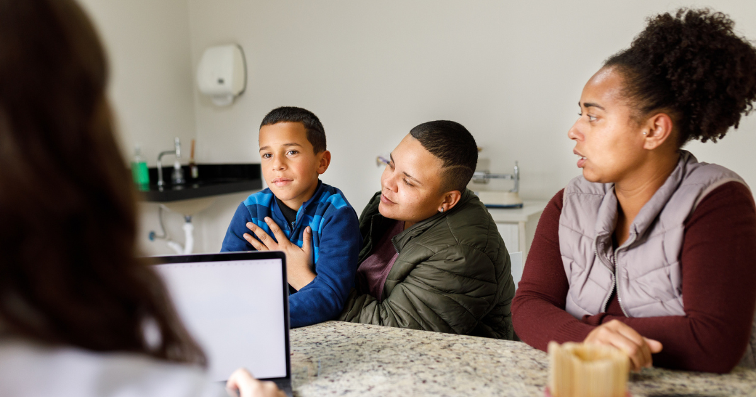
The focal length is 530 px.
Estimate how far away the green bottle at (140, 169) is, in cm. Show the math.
Edges: (136, 147), (143, 191)
Actual span ≈ 28.5 cm
Apparent span = sqrt((143 - 136)^2 + (191 - 147)^2) = 45 px
Depth = focal length * actual span / apparent span = 530 * 28.5 / 45 = 335.7 cm
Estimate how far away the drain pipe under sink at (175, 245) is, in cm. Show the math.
Edges: (184, 216), (184, 254)
Actual span ≈ 25.7 cm
Apparent span = 254 - 216 = 38 px
Depth = focal length * actual span / apparent span = 530 * 25.7 / 38 = 358.4 cm
